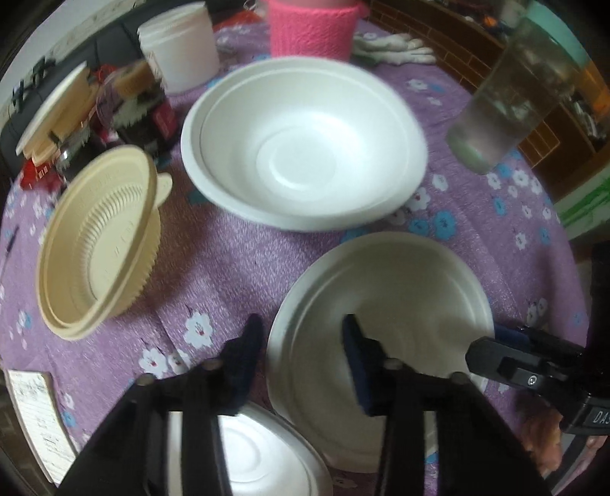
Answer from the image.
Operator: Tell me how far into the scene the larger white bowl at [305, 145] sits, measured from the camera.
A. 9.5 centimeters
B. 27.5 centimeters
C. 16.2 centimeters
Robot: C
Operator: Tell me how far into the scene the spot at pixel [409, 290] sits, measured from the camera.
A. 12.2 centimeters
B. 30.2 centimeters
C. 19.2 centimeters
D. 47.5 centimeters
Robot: A
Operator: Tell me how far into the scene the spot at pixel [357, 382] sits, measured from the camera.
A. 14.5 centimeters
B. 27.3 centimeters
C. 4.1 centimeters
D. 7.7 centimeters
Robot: D
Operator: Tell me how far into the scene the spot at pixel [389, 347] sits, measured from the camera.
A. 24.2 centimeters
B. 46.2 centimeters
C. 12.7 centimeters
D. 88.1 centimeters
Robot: C
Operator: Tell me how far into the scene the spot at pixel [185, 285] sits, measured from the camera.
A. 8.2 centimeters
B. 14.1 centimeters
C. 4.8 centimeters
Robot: B
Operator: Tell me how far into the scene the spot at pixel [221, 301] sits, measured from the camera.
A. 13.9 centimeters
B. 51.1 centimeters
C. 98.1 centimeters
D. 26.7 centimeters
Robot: A
